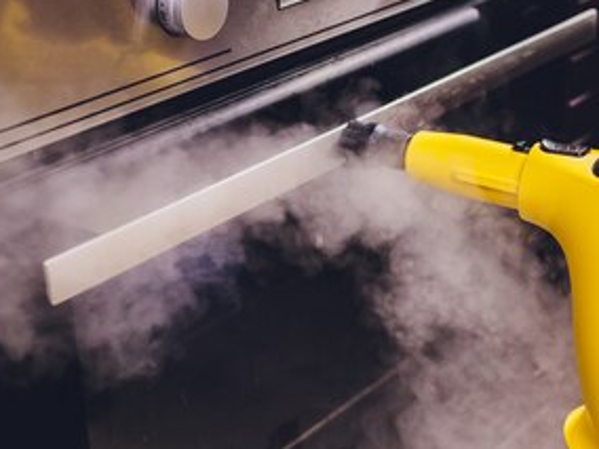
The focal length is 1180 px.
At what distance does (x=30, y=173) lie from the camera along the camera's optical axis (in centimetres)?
69

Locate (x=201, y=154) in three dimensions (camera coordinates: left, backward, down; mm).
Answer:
(65, -782, -46)

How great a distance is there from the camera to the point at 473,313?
112cm

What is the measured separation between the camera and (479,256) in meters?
1.10

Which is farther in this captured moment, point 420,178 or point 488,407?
point 488,407

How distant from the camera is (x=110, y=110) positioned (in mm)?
728

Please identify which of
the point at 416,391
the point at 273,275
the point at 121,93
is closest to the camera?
the point at 121,93

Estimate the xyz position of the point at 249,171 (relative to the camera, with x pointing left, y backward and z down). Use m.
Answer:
(0.03, -0.79, -0.04)

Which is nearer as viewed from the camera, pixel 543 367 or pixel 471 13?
pixel 471 13

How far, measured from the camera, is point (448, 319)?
3.55 feet

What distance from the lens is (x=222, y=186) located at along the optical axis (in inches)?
30.3

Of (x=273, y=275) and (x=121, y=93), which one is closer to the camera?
(x=121, y=93)

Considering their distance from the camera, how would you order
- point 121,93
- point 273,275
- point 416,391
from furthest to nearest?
point 416,391 > point 273,275 > point 121,93

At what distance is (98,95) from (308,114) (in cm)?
19

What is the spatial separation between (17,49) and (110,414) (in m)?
0.27

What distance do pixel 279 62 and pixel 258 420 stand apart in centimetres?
29

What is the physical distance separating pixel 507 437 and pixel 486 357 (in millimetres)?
99

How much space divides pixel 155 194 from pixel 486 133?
1.35 feet

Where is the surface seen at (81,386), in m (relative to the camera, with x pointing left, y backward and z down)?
(0.14, -0.76, 0.10)

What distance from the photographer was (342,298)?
0.98m

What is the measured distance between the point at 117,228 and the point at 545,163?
273 millimetres

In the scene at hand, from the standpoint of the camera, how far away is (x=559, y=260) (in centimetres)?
119

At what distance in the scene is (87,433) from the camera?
78 centimetres
